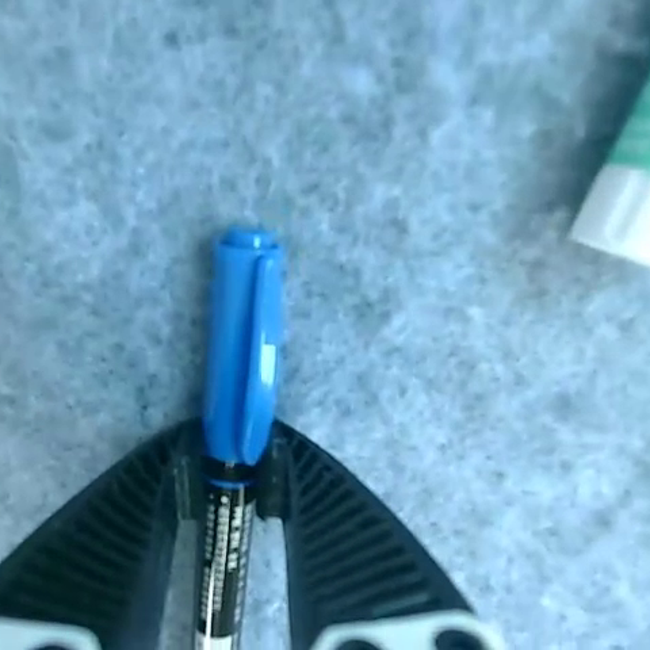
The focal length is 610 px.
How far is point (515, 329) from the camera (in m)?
0.128
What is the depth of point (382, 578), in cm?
8.7
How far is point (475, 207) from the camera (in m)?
0.119
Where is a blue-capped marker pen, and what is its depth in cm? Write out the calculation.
Location: (247, 283)
Endpoints: (204, 438), (266, 442)
Apparent span = sqrt((266 - 204)^2 + (442 - 438)^2) = 62 px
Actual span ≈ 1.2 cm
Depth = focal length * actual span / apparent span = 610 * 1.2 / 62 = 11.8 cm
